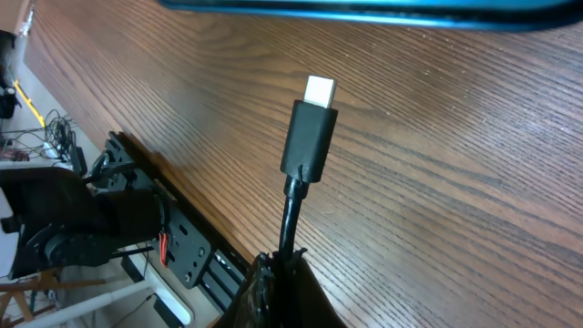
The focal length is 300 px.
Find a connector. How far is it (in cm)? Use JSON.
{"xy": [312, 122], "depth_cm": 8.1}
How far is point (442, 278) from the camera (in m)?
0.225
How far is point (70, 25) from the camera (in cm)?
52.4
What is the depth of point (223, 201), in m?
0.339
